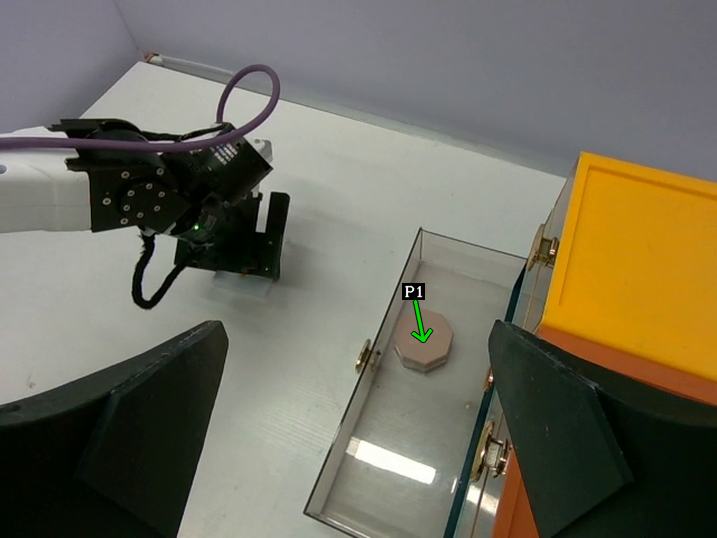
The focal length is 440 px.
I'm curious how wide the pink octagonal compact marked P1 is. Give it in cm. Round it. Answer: ~6 cm.
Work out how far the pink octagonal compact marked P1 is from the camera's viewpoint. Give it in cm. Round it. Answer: ~50 cm.
